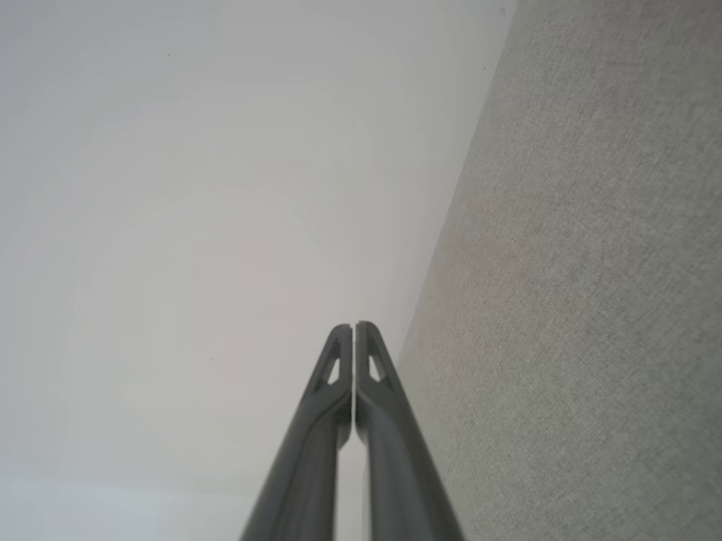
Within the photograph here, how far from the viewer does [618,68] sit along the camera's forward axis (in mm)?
187

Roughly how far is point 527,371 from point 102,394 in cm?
71.7

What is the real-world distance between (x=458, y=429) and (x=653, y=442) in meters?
0.17

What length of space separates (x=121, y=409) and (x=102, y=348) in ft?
0.46

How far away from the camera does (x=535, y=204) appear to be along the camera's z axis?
9.44 inches

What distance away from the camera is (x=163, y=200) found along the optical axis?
0.51 meters

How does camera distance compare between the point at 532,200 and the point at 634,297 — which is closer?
the point at 634,297

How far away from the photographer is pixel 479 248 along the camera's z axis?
0.31 meters

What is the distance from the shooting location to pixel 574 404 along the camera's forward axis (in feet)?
0.61

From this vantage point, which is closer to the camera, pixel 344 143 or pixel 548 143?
pixel 548 143

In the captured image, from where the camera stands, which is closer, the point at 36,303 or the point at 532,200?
the point at 532,200

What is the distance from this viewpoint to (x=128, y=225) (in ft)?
1.71

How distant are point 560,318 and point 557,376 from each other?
1.20 inches

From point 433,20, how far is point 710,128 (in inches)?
17.85

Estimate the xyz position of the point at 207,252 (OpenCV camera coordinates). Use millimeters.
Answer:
(-231, -27, 551)

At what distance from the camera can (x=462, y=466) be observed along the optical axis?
0.937ft

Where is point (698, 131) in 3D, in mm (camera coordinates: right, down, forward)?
(130, -54, 143)

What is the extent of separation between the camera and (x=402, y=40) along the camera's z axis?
483mm

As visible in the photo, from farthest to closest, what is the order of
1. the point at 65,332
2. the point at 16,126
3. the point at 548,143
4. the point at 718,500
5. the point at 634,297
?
the point at 65,332 > the point at 16,126 > the point at 548,143 > the point at 634,297 > the point at 718,500

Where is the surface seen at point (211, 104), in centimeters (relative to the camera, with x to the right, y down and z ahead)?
(-19.3, -21.4, 46.9)

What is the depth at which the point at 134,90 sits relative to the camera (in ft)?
1.48

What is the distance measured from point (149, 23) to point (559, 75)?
45.7 cm

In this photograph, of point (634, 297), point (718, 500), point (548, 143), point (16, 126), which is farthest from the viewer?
point (16, 126)
